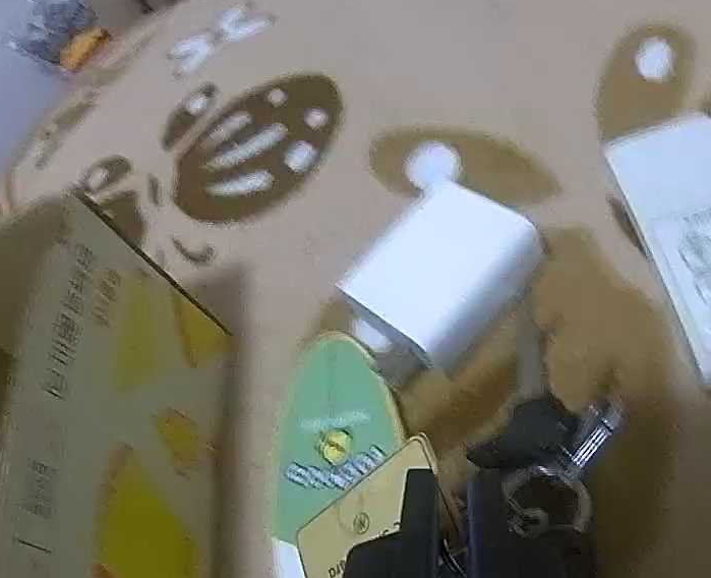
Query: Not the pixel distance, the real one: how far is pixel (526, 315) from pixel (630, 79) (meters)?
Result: Best guess: 0.129 metres.
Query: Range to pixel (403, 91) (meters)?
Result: I'd say 0.320 metres.
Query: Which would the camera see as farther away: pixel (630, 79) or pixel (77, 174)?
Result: That would be pixel (77, 174).
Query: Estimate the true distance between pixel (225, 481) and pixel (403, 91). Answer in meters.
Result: It's about 0.212 metres.
